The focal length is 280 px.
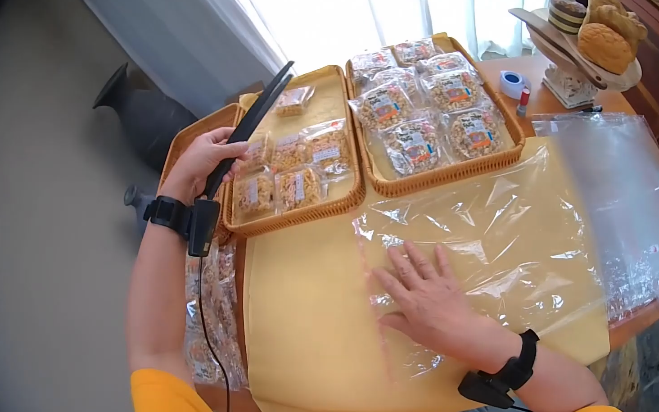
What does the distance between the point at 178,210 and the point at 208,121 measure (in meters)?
0.42

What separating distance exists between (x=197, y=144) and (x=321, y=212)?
204 mm

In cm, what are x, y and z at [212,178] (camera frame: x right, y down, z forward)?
(-17.0, -4.0, 37.4)

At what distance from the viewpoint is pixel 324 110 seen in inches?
20.77

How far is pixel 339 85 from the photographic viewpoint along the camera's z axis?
528 mm

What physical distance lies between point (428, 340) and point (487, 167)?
9.92 inches

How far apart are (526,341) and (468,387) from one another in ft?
0.27

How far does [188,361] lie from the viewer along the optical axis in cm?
35.0

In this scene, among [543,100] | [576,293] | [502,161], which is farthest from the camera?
[543,100]

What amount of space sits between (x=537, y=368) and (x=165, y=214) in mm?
441

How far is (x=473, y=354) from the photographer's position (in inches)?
8.88

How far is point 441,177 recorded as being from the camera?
36.4 centimetres

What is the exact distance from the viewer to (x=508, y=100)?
0.40 meters

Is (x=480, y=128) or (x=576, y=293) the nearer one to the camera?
(x=576, y=293)

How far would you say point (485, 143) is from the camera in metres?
0.35

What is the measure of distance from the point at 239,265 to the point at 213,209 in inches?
6.16

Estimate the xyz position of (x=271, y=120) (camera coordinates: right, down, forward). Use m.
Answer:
(-0.127, -0.180, 0.563)

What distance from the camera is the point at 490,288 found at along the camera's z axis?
288 mm

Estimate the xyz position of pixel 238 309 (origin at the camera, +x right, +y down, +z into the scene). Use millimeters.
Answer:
(-150, 161, 403)

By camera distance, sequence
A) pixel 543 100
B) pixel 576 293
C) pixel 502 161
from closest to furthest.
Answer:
pixel 576 293, pixel 502 161, pixel 543 100

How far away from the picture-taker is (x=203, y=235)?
1.017 feet
